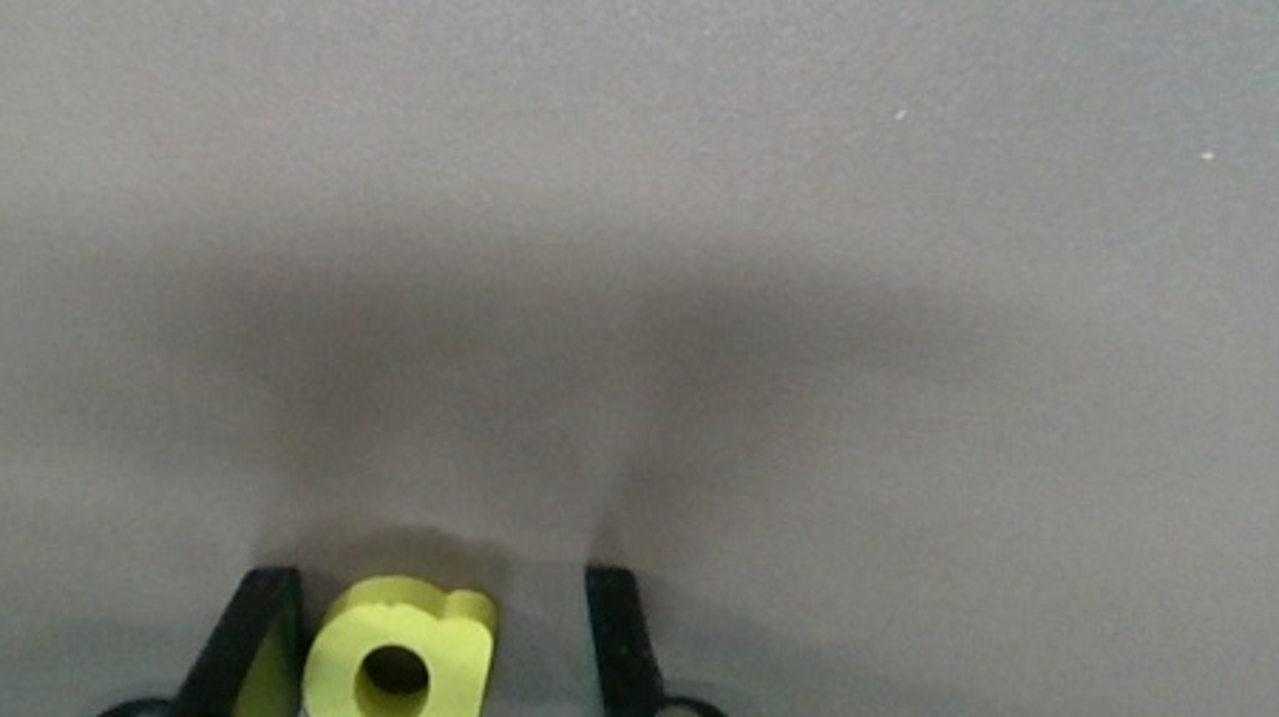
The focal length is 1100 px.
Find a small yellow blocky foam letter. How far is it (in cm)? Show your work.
Location: (401, 656)
Endpoints: (311, 653), (483, 689)
Apparent size = sqrt((483 - 311)**2 + (689 - 653)**2) = 176 px
Actual size ~ 2.4 cm
Distance from the camera = focal length * actual size / apparent size = 1100 * 2.4 / 176 = 15.0 cm
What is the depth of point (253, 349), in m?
0.15
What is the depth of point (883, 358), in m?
0.15
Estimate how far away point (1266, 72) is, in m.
0.14
